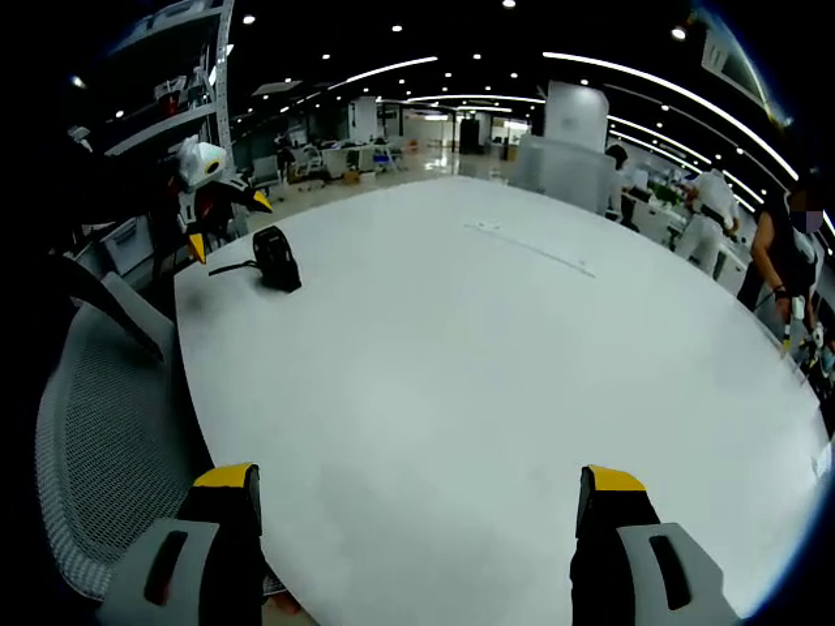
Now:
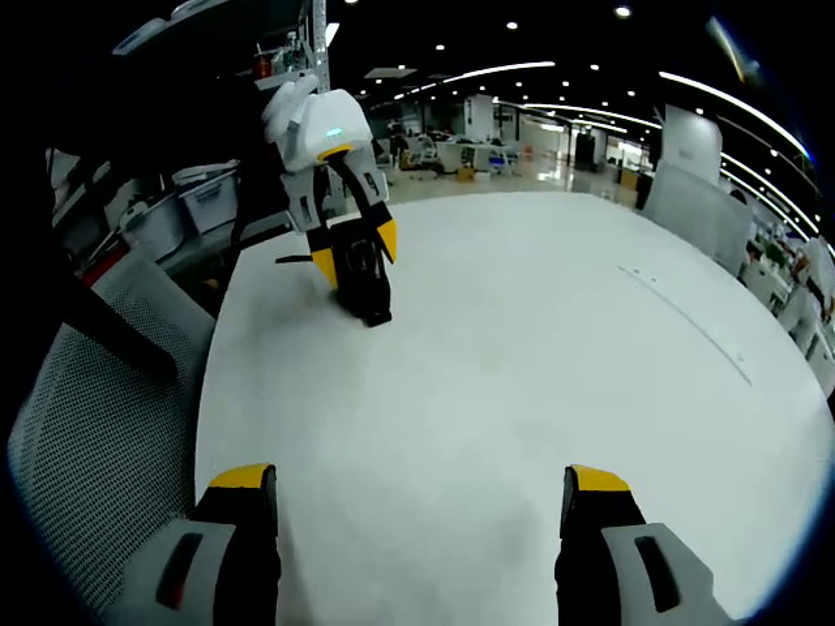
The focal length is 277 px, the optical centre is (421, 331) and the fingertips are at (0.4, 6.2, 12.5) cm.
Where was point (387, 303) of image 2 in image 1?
[298, 276]
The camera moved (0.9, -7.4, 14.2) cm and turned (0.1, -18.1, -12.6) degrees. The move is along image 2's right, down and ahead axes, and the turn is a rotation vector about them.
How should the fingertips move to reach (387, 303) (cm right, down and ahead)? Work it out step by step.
Same point in image 1: (298, 276)
Lens distortion: too large to triangulate
Depth ~ 27.0 cm
Right of the camera = (x - centre x) * depth / focal length = (387 - 421) * 27.0 / 277 = -3.3 cm
Down from the camera = (y - centre y) * depth / focal length = (303 - 331) * 27.0 / 277 = -2.7 cm
Offset = (right, down, depth) - fingertips = (-3.3, -2.7, 27.0) - (0.4, 6.2, 12.5) = (-3.7, -8.9, 14.5) cm
Between the fingers? no
